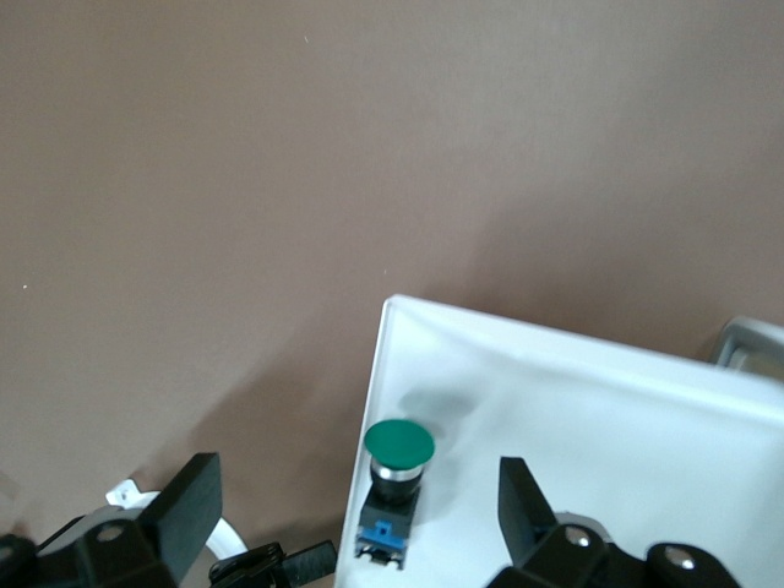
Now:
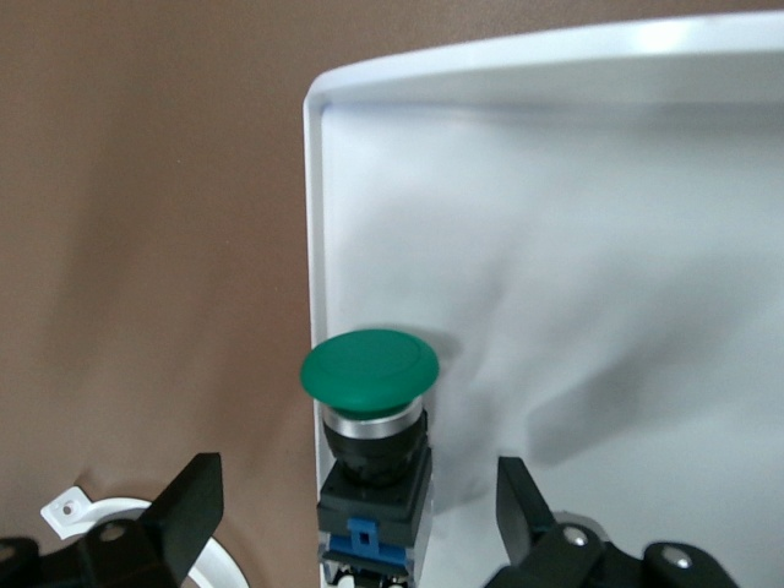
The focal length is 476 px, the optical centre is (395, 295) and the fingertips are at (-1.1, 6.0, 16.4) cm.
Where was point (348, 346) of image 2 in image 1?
[390, 429]
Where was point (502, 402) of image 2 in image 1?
[465, 468]
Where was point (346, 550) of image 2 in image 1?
[370, 537]
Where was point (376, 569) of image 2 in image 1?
[385, 549]
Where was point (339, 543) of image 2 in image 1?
[368, 533]
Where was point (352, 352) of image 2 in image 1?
[392, 433]
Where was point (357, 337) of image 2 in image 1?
[393, 425]
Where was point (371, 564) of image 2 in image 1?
[382, 546]
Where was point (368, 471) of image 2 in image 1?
[391, 496]
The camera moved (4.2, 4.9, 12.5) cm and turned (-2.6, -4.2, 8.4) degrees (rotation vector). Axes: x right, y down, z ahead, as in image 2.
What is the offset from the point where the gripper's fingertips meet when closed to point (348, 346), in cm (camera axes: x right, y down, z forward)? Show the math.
Same point in image 1: (390, 429)
Lens distortion: small
With the camera's turn undone = (390, 429) rotated by (2.6, 4.2, -8.4) degrees = (443, 403)
Disparity in x = 443 - 348 = 95 px
Pixels from centre = 443 - 395 = 48 px
Depth = (focal length × move right - pixels from centre × move ahead) / disparity = (476 × 4.2 - 48 × 12.5) / 95 = (1999.2 - 600) / 95 = 1399.2 / 95 = 14.7 cm
Right of the camera = (x - centre x) × depth / focal length = (348 - 395) × 14.7 / 476 = -1.5 cm
Down from the camera = (y - centre y) × depth / focal length = (346 - 295) × 14.7 / 476 = 1.6 cm
From the fingertips = (right, down, depth) - fingertips = (-1.5, 1.6, 14.7) - (-1.1, 6.0, 16.4) = (-0.4, -4.4, -1.7) cm
Is that point where the fingertips would close? no
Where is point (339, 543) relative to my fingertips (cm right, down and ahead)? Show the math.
Same point in image 1: (368, 533)
Lens distortion: small
With the camera's turn undone = (368, 533) rotated by (2.6, 4.2, -8.4) degrees = (436, 506)
Disparity in x = 436 - 339 = 97 px
Pixels from centre = 436 - 395 = 41 px
Depth = (focal length × move right - pixels from centre × move ahead) / disparity = (476 × 4.2 - 41 × 12.5) / 97 = (1999.2 - 512.5) / 97 = 1486.7 / 97 = 15.3 cm
Right of the camera = (x - centre x) × depth / focal length = (339 - 395) × 15.3 / 476 = -1.8 cm
Down from the camera = (y - centre y) × depth / focal length = (543 - 295) × 15.3 / 476 = 8.0 cm
From the fingertips = (right, down, depth) - fingertips = (-1.8, 8.0, 15.3) - (-1.1, 6.0, 16.4) = (-0.7, 2.0, -1.1) cm
Is that point where the fingertips would close? no
